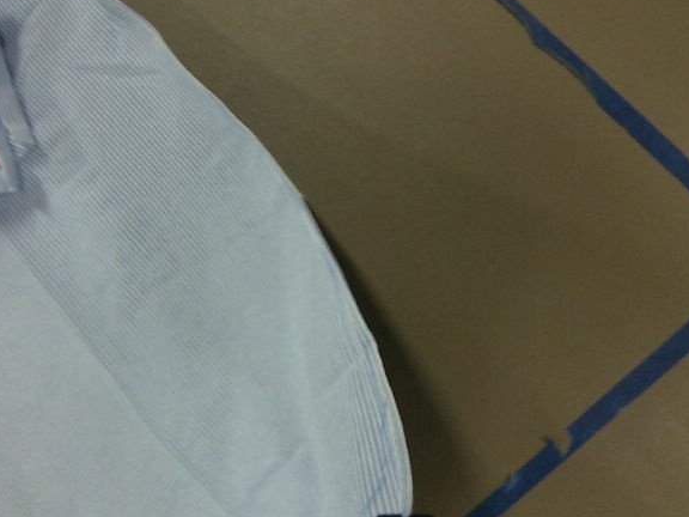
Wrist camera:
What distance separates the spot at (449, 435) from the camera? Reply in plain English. Its depth is about 0.271 m.
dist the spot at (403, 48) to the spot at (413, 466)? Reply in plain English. I'd say 0.209 m.
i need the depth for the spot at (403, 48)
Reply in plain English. I'd estimate 0.276 m.
